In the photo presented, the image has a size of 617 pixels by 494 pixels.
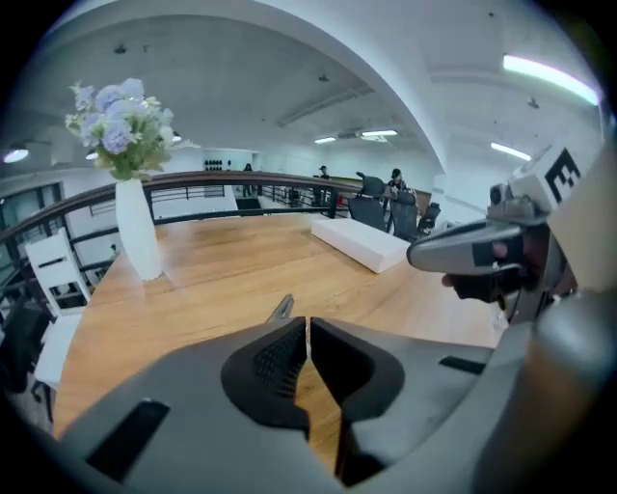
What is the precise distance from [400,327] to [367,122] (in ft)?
18.864

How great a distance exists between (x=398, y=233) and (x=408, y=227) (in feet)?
1.191

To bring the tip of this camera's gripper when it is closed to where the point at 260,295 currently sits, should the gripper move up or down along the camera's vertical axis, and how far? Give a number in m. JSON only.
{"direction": "down", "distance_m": 0.041}

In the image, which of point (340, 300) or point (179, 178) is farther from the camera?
point (179, 178)

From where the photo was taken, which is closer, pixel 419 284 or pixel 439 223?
pixel 419 284

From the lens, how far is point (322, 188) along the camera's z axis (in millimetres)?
1081

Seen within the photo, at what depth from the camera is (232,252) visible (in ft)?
1.290

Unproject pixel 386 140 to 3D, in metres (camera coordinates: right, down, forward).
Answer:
(2.585, -3.500, 3.793)

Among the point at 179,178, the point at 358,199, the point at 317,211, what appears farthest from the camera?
the point at 317,211

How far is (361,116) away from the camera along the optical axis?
344.8 cm

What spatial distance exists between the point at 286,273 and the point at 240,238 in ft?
0.803

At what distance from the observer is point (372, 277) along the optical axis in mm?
376

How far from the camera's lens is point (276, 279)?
0.319 meters

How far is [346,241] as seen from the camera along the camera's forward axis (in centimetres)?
46.1

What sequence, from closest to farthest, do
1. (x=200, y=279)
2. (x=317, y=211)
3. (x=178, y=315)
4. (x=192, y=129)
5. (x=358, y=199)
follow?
(x=178, y=315)
(x=200, y=279)
(x=358, y=199)
(x=317, y=211)
(x=192, y=129)

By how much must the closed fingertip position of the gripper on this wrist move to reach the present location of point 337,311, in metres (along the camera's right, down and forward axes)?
(0.050, 0.067, 0.149)

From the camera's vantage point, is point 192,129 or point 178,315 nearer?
point 178,315

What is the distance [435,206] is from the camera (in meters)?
3.647

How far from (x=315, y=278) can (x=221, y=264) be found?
0.774ft

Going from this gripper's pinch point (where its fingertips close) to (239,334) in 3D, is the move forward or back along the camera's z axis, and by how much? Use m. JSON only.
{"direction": "back", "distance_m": 0.038}

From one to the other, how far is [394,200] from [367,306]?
75.59 inches

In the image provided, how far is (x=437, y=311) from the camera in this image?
268mm

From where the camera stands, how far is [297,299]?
0.899 ft

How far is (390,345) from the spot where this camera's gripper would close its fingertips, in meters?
0.062

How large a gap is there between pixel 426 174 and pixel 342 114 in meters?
3.369

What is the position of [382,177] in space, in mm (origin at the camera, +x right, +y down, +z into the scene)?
(2891, -2703, 4928)

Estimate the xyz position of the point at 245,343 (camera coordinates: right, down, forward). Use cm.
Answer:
(-3.1, 4.9, 6.3)
